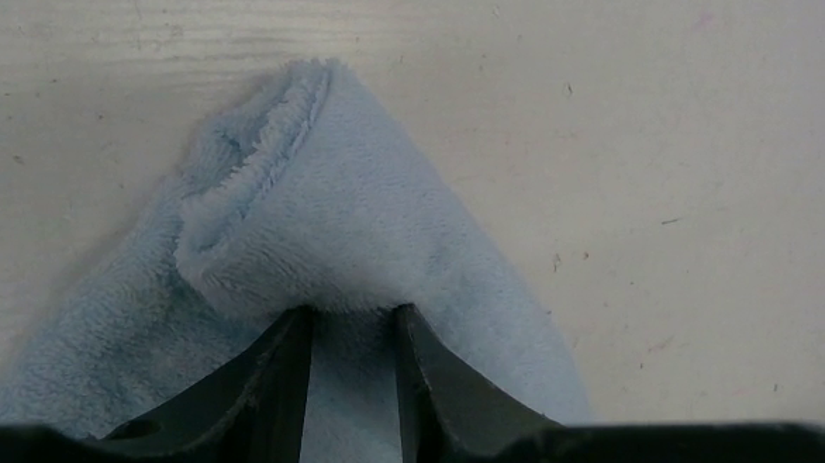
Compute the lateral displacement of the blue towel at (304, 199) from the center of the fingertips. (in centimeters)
left 1.2
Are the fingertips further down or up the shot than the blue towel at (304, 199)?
down
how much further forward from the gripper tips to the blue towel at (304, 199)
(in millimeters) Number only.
17
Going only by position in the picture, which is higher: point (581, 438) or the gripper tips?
the gripper tips
